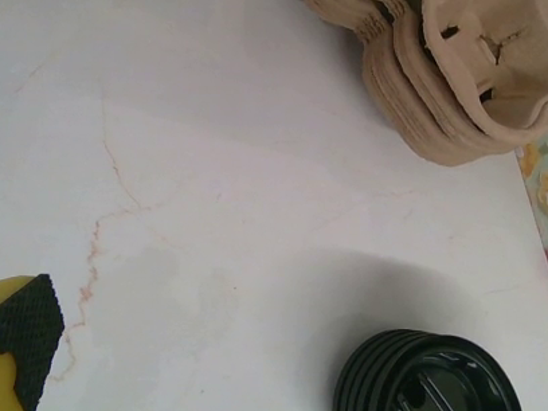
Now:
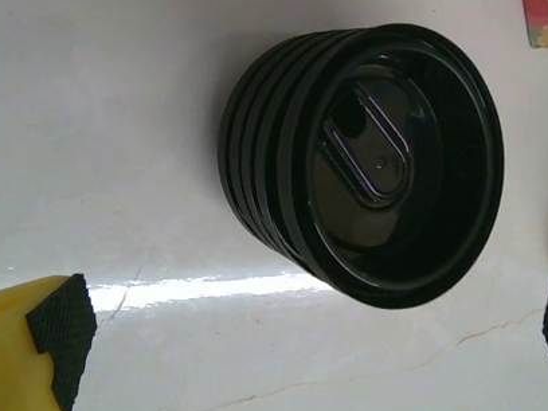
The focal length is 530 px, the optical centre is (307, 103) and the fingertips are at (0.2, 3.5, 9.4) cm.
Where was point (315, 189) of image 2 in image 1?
out of view
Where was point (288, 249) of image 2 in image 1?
out of view
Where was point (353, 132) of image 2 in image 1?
[417, 404]
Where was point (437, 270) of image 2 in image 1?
out of view
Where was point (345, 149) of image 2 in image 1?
out of view
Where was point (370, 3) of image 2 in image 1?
[440, 307]
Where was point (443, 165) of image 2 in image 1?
out of view
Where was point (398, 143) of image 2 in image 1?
out of view
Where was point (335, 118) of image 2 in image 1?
[404, 393]
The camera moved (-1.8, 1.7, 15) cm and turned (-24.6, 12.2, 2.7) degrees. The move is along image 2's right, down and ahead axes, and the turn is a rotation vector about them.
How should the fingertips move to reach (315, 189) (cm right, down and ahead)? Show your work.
Same point in image 1: out of view, so can't triangulate
Depth ≈ 17.2 cm
Right of the camera = (x − centre x) × depth / focal length = (315 − 307) × 17.2 / 530 = 0.3 cm
Down from the camera = (y − centre y) × depth / focal length = (189 − 103) × 17.2 / 530 = 2.8 cm
From the fingertips = (right, down, depth) − fingertips = (0.3, 2.8, 17.2) − (0.2, 3.5, 9.4) = (0.1, -0.7, 7.8) cm
Between the fingers? no
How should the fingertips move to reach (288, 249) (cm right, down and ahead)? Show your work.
Same point in image 1: out of view, so can't triangulate
Depth ≈ 18.0 cm
Right of the camera = (x − centre x) × depth / focal length = (288 − 307) × 18.0 / 530 = -0.6 cm
Down from the camera = (y − centre y) × depth / focal length = (249 − 103) × 18.0 / 530 = 5.0 cm
From the fingertips = (right, down, depth) − fingertips = (-0.6, 5.0, 18.0) − (0.2, 3.5, 9.4) = (-0.8, 1.5, 8.6) cm
Between the fingers? no
